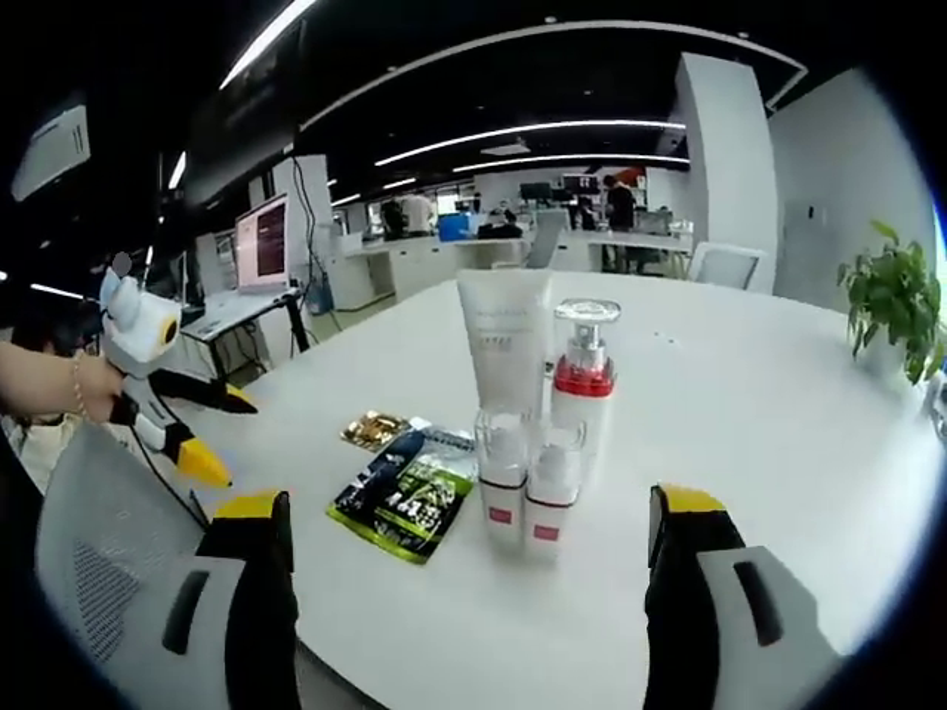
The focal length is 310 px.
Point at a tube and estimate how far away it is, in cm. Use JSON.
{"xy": [505, 302], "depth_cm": 19.2}
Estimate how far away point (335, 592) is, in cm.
17.2
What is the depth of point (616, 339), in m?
0.517
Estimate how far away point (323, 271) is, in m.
3.609
